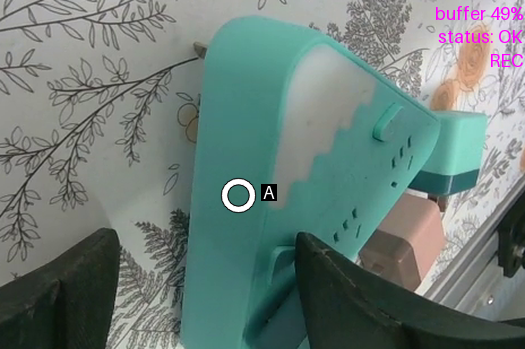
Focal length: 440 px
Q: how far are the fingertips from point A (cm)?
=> 3.1 cm
